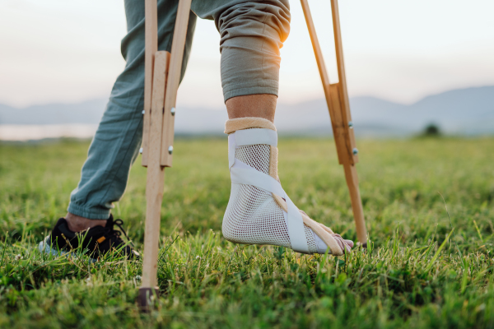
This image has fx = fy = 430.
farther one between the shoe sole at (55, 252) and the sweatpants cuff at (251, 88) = The shoe sole
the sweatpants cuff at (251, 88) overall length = 4.4 in
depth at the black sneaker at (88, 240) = 41.0 in
